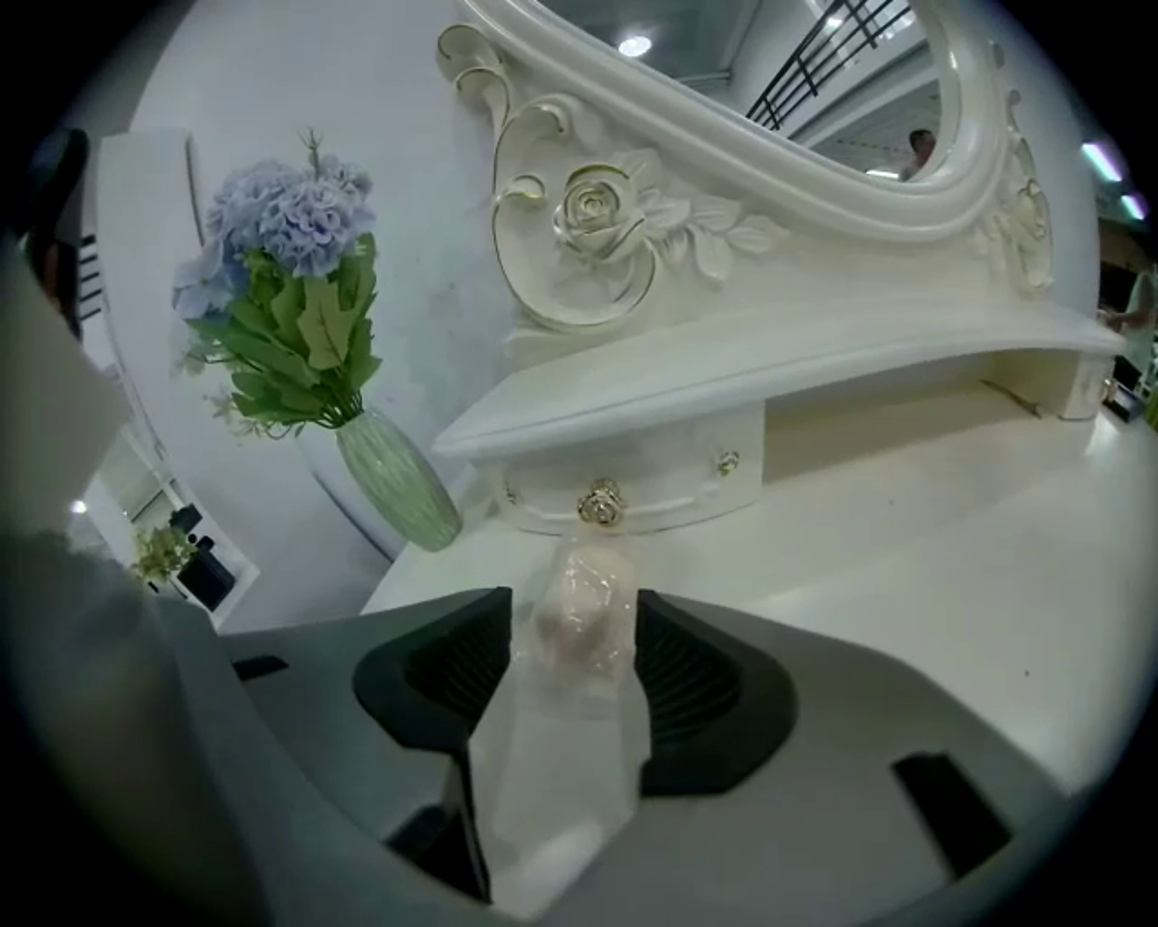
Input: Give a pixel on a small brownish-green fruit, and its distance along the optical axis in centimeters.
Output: No small brownish-green fruit in view.
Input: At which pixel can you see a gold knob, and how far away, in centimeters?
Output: 601,502, 13 centimeters
